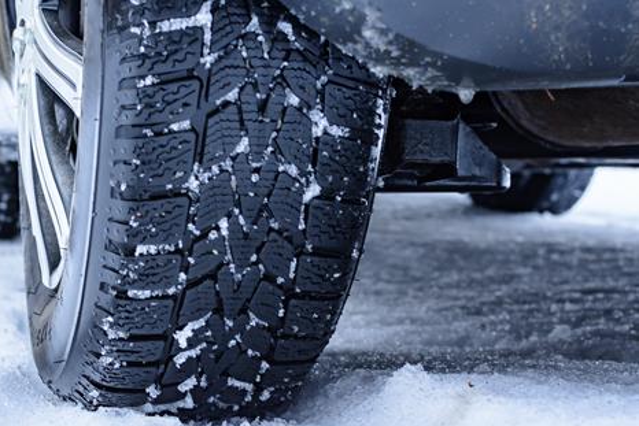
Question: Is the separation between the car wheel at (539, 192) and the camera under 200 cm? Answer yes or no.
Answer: No.

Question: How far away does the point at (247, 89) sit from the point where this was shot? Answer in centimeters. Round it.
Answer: Around 179 cm.

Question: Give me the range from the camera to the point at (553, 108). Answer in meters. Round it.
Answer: Looks like 2.03 m.

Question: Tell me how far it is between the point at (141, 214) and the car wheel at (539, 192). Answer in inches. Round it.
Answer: About 95 in.

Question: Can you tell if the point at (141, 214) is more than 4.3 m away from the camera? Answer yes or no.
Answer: No.

